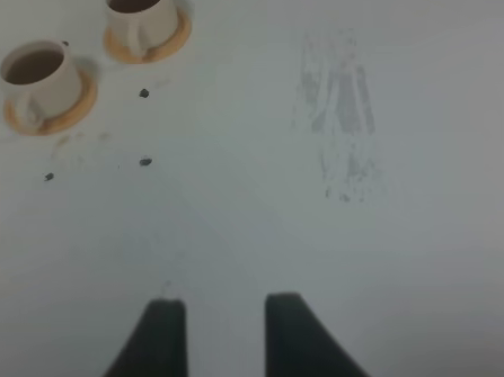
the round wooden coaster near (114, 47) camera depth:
570 mm
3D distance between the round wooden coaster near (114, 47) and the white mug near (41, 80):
97 mm
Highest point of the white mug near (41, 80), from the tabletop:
46 mm
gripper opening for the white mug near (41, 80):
56 mm
